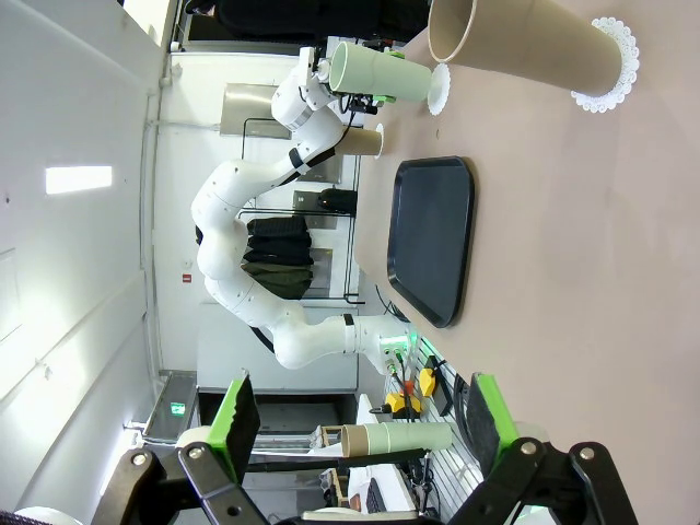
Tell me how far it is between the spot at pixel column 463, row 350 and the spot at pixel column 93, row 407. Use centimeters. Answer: 303.6
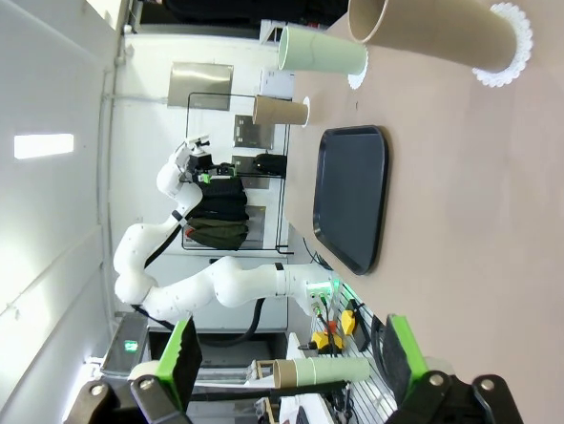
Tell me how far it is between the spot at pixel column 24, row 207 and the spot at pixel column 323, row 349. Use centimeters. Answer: 226.7
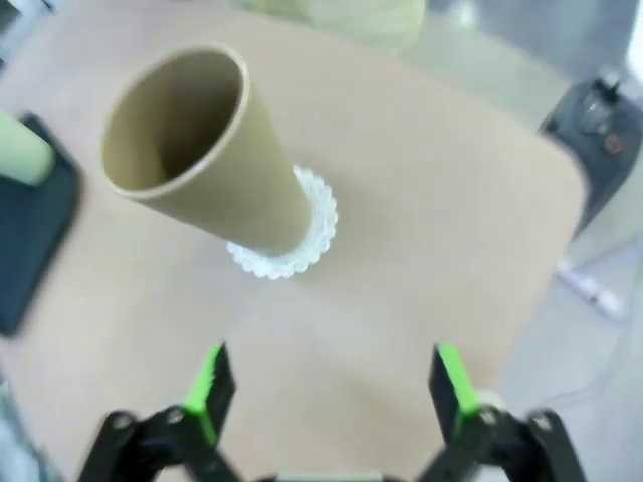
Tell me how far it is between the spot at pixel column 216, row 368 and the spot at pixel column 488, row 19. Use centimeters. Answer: 176.0
